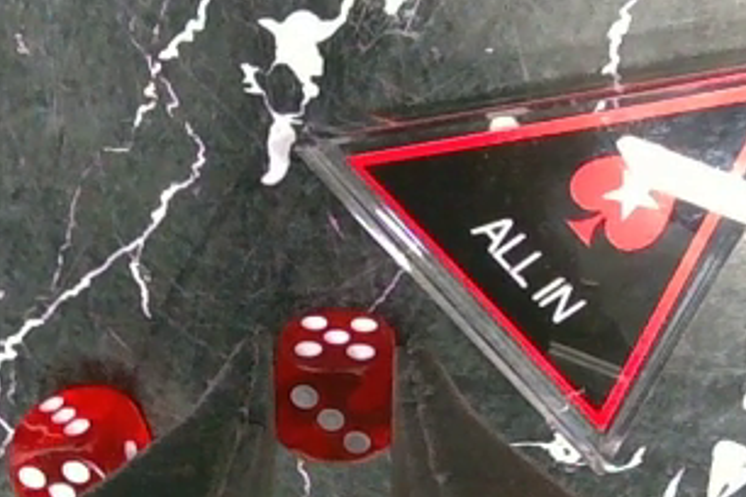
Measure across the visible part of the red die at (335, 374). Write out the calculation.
True size ≈ 2.3 cm
Edges: (335, 310), (335, 461)
Apparent size = 461 − 310 = 151 px
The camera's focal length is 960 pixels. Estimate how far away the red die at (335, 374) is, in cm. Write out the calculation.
Depth = focal length × true size / apparent size = 960 × 2.3 / 151 = 14.6 cm
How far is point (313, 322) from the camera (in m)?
0.152
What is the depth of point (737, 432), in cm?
15.3
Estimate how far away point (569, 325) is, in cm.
14.0
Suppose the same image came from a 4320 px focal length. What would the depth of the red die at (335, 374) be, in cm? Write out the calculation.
Depth = focal length × true size / apparent size = 4320 × 2.3 / 151 = 65.8 cm
